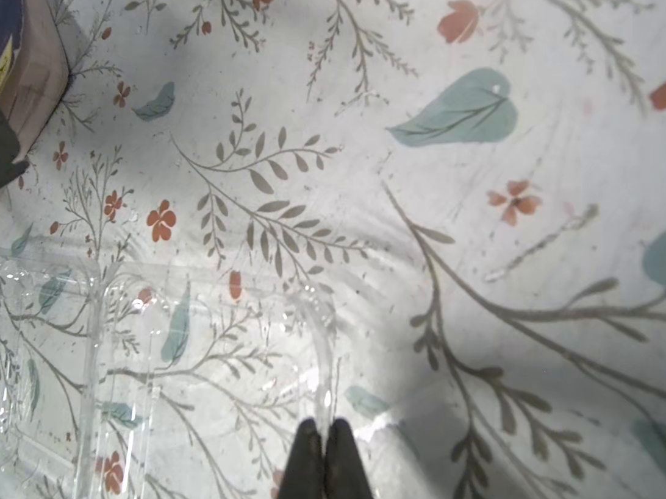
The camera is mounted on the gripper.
Q: how far away is the dark blue book at pixel column 14, row 40 from the camera in this shot
(Unit: cm) Answer in JSON.
A: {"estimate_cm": 20.9}
Q: how far away is point column 123, row 151 from the camera in this shot
(Unit: cm) Answer in JSON.
A: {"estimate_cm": 18.3}
Q: how far away is point column 311, row 450 from the camera in this shot
(Unit: cm) Answer in JSON.
A: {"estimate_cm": 8.6}
Q: how far away is point column 523, row 379 from the camera in this shot
(Unit: cm) Answer in JSON.
A: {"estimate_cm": 9.8}
